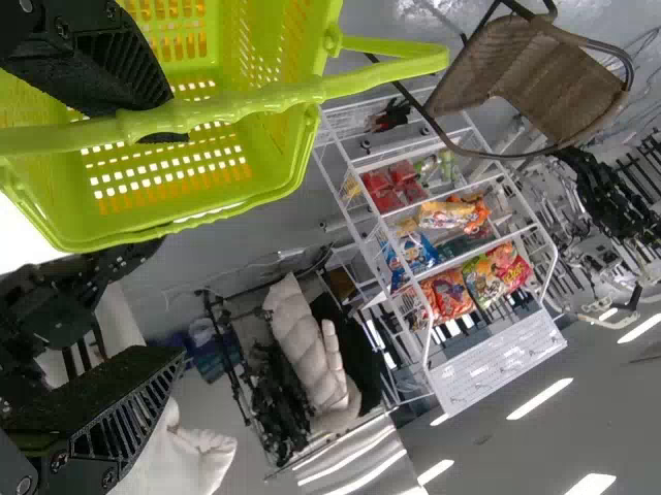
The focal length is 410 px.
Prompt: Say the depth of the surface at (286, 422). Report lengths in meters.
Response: 3.09

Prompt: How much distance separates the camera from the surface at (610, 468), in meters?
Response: 3.44

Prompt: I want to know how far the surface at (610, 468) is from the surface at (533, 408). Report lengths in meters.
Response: 2.27

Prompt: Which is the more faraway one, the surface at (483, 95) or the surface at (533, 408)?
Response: surface at (533, 408)

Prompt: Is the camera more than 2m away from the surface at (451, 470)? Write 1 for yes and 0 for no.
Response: 1

